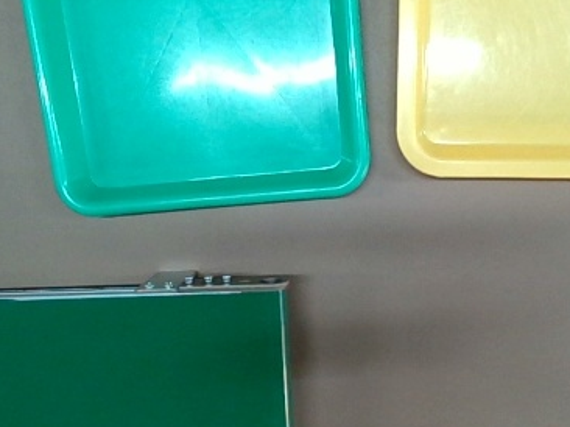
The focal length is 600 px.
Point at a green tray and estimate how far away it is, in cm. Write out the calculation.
Location: (195, 24)
Endpoints: (34, 59), (358, 36)
Apparent size = sqrt((358 - 34)**2 + (59 - 36)**2) = 325 px
Actual size ~ 25.0 cm
Distance = focal length * actual size / apparent size = 600 * 25.0 / 325 = 46.2 cm
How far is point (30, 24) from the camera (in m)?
0.455
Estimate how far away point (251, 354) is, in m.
0.465
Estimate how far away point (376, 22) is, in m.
0.471
